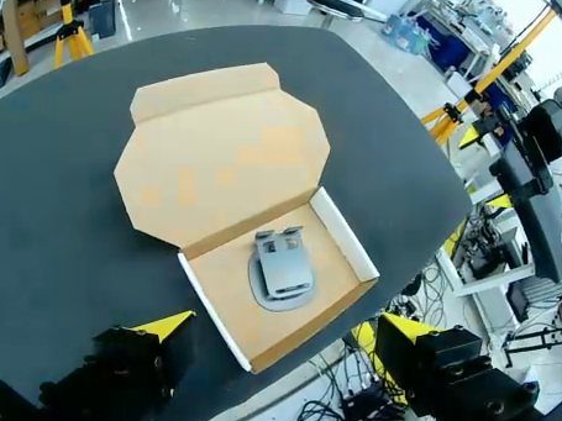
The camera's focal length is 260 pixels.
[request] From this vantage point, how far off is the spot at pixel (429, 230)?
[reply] ~425 millimeters
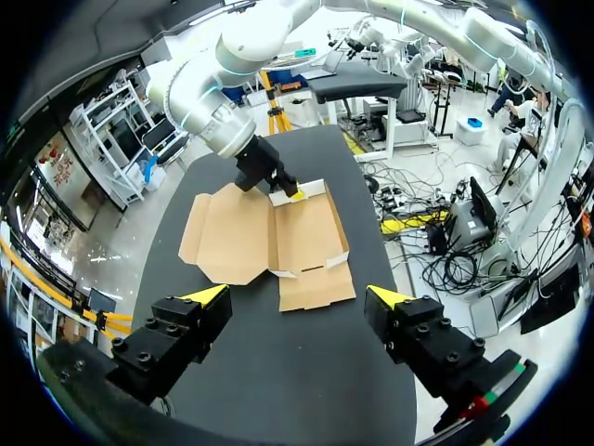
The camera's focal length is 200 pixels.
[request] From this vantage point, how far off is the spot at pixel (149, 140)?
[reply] ~1297 millimeters
